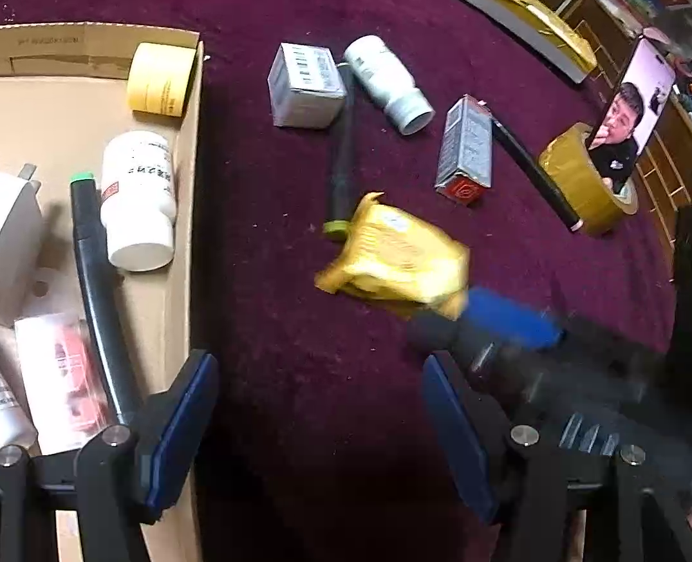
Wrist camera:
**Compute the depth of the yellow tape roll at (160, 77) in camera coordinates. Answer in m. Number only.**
0.166

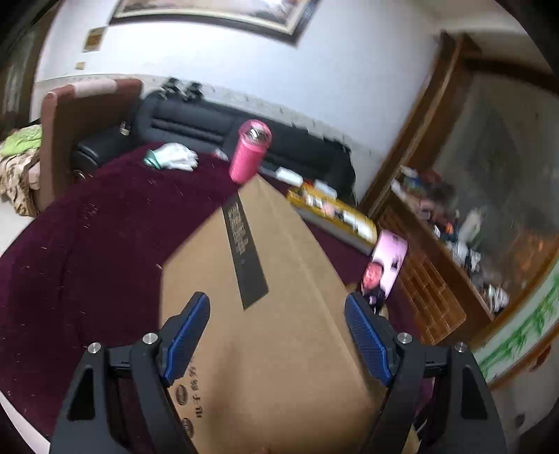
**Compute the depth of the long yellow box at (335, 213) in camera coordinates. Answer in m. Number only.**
0.613

